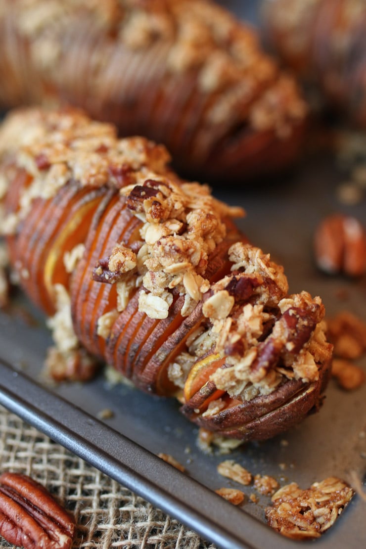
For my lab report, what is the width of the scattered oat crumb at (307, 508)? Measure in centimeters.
1.8 centimetres
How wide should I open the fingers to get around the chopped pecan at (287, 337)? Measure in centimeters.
1.0 centimetres
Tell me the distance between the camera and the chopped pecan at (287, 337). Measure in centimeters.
25.7 centimetres
